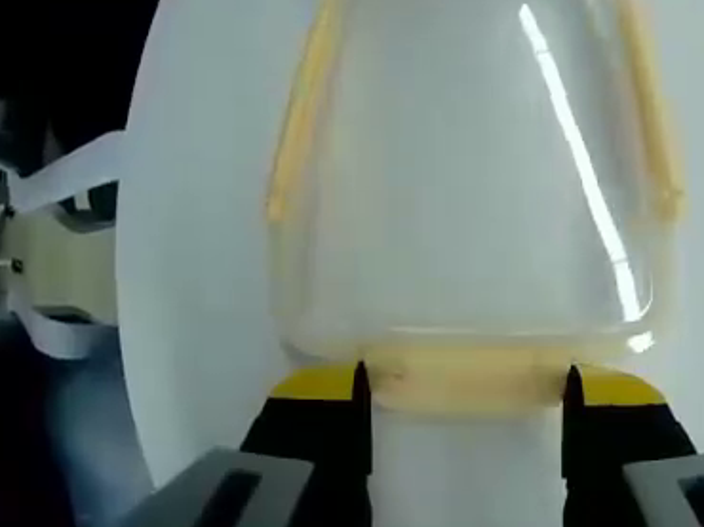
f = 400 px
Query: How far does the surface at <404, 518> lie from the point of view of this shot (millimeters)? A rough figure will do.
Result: roughly 141 mm
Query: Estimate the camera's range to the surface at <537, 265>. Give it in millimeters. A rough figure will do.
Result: roughly 142 mm
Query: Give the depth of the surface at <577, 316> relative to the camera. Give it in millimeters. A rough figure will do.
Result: roughly 135 mm
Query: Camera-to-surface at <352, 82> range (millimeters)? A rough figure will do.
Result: roughly 176 mm
